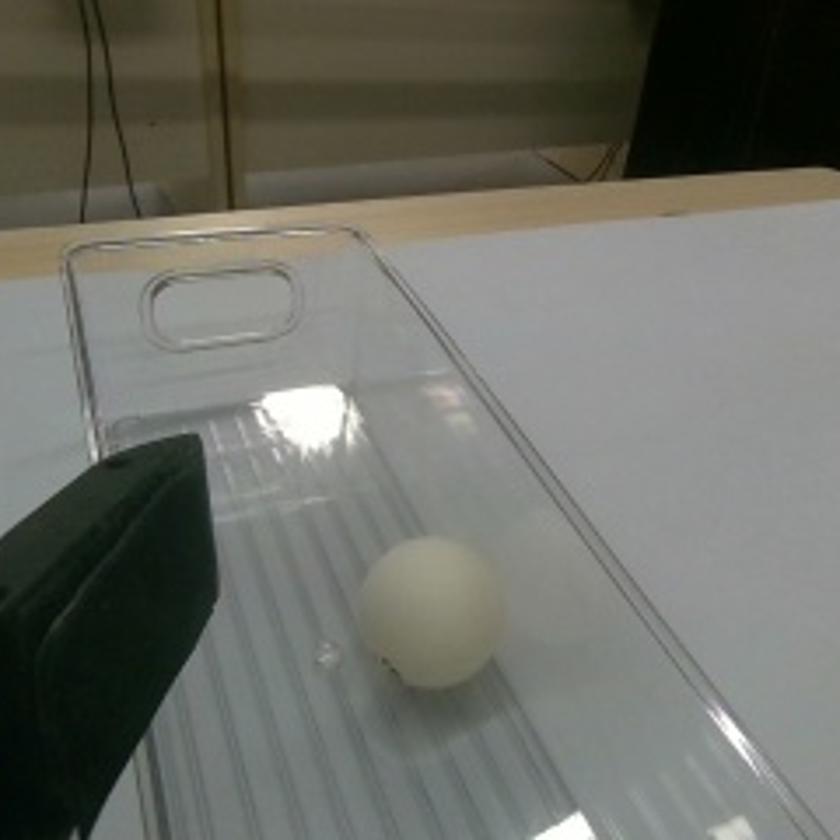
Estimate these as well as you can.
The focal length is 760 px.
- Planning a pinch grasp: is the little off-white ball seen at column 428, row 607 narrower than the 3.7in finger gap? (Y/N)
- Y
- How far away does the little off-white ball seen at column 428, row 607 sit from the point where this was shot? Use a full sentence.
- From the viewpoint of this photo, the little off-white ball seen at column 428, row 607 is 7.9in away.
